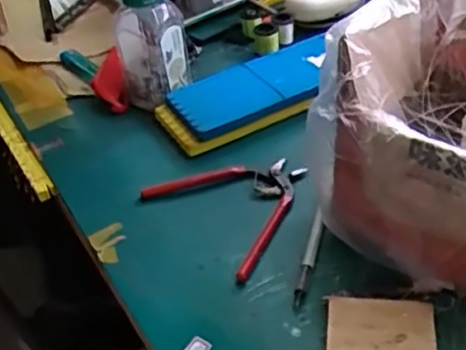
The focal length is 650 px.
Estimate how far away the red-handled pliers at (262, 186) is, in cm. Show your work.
Edge pixels: (141, 189), (246, 282)
Real span across the view ≈ 12.1 cm
Span in the image = √((246 − 141)² + (282 − 189)²) = 140 px
Distance = focal length × real span / span in the image = 650 × 12.1 / 140 = 56.2 cm
